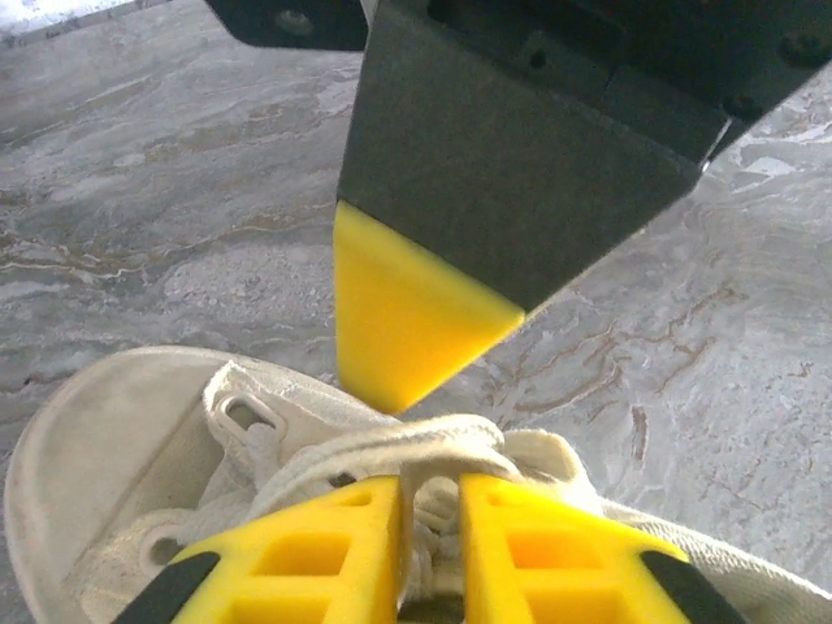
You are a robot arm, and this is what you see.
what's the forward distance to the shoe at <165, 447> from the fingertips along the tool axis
approximately 1.5 in
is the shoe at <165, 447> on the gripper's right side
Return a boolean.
false
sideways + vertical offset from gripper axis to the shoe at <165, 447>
2.8 in to the left / 0.8 in down
